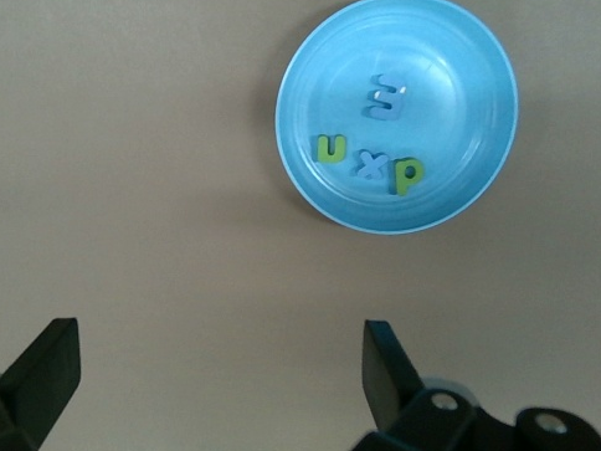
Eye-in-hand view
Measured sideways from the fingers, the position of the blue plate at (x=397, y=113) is 5 in to the right.
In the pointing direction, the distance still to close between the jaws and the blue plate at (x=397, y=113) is 10 in.
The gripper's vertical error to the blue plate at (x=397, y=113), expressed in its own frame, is 3 in up.
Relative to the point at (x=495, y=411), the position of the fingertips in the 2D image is higher.
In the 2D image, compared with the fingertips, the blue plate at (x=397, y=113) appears higher.
